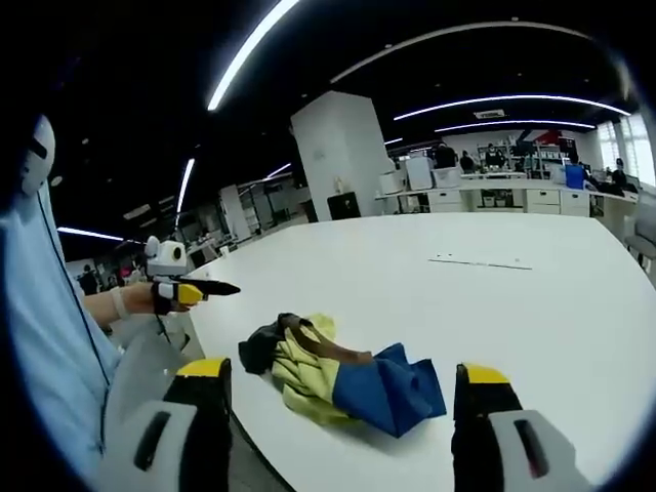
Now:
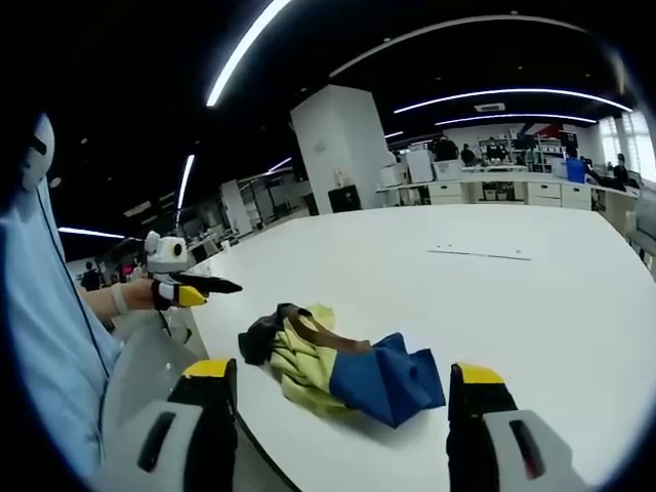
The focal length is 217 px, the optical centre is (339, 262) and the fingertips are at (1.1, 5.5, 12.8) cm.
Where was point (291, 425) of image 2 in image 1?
[293, 435]
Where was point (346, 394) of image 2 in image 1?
[349, 404]
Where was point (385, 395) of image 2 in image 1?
[387, 406]
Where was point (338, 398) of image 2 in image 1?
[341, 408]
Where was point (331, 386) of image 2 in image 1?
[334, 397]
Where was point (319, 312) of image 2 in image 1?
[320, 321]
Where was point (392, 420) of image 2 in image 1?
[394, 430]
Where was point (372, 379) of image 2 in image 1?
[374, 390]
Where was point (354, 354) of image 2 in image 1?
[356, 365]
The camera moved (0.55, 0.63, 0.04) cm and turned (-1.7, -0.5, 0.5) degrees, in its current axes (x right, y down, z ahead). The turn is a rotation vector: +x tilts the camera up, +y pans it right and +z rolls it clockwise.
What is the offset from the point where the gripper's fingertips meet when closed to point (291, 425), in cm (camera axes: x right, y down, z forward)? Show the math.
Same point in image 1: (293, 435)
Lens distortion: too large to triangulate
Depth by eye ≈ 20.1 cm
Right of the camera ≈ -5.7 cm
Down from the camera ≈ 19.6 cm
From the fingertips = (right, down, depth) - fingertips = (-5.7, 19.6, 20.1) - (1.1, 5.5, 12.8) = (-6.8, 14.1, 7.3) cm
Between the fingers? no
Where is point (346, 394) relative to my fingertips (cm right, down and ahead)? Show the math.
Same point in image 1: (349, 404)
Lens distortion: too large to triangulate
Depth by eye ≈ 18.5 cm
Right of the camera ≈ 0.8 cm
Down from the camera ≈ 13.0 cm
From the fingertips = (right, down, depth) - fingertips = (0.8, 13.0, 18.5) - (1.1, 5.5, 12.8) = (-0.3, 7.5, 5.7) cm
Between the fingers? no
